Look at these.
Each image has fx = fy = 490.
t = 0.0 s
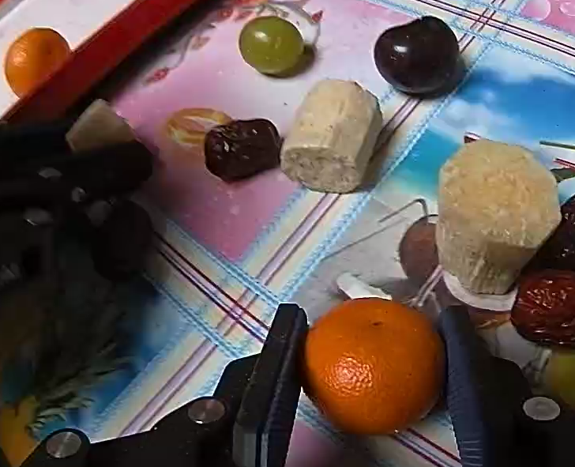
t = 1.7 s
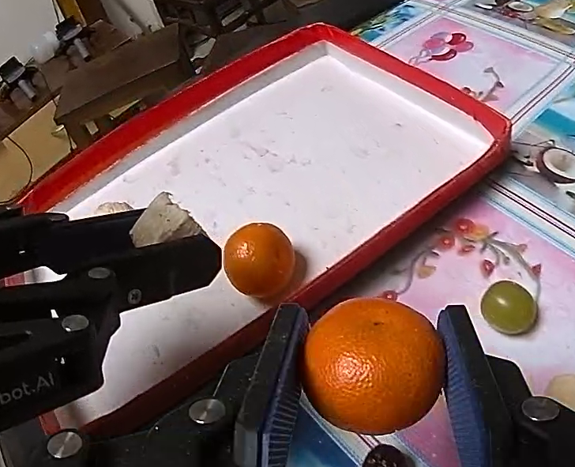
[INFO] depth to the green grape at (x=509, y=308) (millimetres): 200
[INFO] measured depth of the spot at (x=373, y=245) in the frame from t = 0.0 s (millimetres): 146
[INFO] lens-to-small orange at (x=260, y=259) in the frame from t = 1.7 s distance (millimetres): 235
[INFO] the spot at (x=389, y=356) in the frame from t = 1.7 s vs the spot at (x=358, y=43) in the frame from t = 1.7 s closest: spot at (x=389, y=356) in the frame from t = 1.7 s
